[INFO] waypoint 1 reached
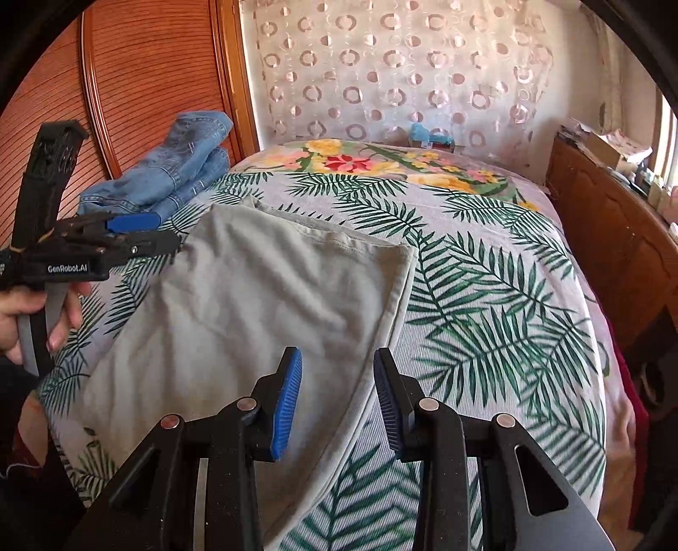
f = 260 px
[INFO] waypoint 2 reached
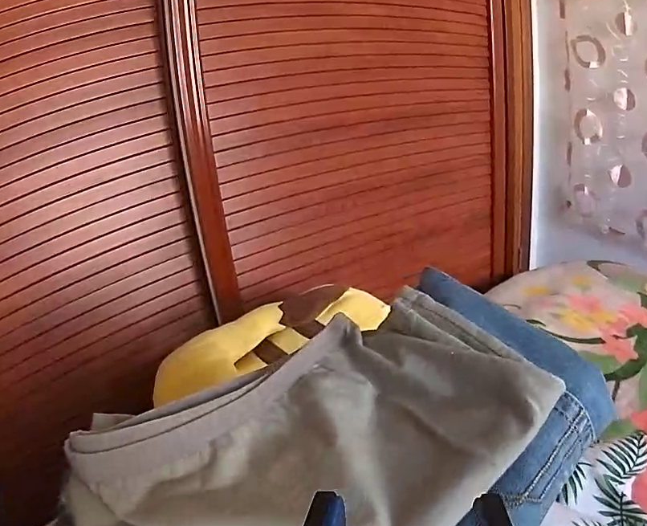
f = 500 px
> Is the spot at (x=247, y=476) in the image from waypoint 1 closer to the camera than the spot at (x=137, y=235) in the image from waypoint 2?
yes
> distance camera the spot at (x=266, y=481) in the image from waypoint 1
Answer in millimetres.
112 mm
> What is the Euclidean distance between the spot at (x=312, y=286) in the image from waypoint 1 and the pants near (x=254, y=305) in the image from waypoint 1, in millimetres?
46 mm
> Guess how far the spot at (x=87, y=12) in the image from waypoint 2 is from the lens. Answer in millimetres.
630 mm
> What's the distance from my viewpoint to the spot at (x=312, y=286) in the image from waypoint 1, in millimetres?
205 mm
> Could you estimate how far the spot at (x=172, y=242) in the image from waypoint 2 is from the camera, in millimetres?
801 mm
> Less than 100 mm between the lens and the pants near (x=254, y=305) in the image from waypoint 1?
no
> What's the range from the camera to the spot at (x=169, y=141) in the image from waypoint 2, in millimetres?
760 mm
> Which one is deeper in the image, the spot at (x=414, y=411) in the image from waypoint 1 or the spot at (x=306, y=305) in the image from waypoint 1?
the spot at (x=306, y=305) in the image from waypoint 1
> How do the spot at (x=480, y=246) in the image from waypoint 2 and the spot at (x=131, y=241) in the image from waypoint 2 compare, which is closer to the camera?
the spot at (x=131, y=241) in the image from waypoint 2
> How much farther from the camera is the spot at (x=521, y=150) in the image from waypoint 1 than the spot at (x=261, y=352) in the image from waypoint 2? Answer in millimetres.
704 mm
